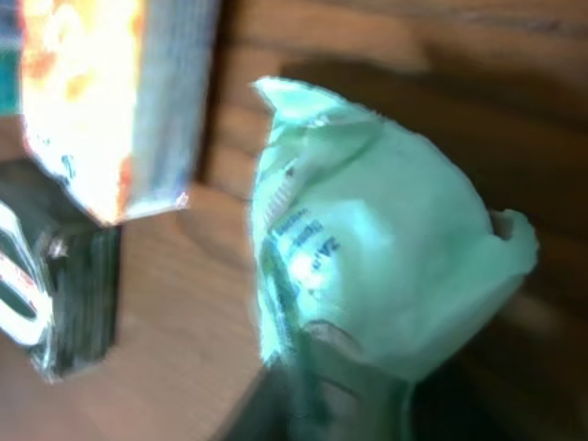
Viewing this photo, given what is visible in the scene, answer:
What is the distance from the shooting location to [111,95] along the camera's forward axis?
10.1 cm

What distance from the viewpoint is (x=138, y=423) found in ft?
0.620

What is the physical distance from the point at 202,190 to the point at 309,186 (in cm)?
6.6

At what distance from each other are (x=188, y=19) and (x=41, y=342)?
12.6 cm

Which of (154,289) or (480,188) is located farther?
(154,289)

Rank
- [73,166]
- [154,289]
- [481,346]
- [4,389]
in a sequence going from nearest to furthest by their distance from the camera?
[481,346], [73,166], [154,289], [4,389]

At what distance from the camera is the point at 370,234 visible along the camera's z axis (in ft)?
0.229

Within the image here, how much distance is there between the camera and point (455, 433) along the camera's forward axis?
0.192ft

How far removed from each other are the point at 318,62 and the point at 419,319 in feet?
0.206

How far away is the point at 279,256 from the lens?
0.075m

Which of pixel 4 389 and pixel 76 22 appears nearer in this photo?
pixel 76 22

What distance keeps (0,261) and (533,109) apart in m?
0.177

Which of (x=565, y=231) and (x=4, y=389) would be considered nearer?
(x=565, y=231)

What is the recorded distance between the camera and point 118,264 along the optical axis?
17.1 cm

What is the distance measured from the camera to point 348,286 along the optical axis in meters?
0.069

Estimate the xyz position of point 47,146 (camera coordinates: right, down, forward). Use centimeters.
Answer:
(-6.3, -1.9, 12.2)

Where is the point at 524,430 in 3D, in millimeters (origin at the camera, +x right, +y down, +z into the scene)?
(49, 45, 89)

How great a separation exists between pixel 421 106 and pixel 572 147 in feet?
0.098

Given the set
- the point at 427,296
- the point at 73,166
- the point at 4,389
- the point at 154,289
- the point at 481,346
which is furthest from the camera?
the point at 4,389

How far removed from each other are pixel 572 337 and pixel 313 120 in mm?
65

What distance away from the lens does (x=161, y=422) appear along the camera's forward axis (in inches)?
6.99

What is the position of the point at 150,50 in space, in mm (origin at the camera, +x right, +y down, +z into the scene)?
(-30, -37, 99)

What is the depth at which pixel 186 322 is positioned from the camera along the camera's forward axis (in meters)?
0.154
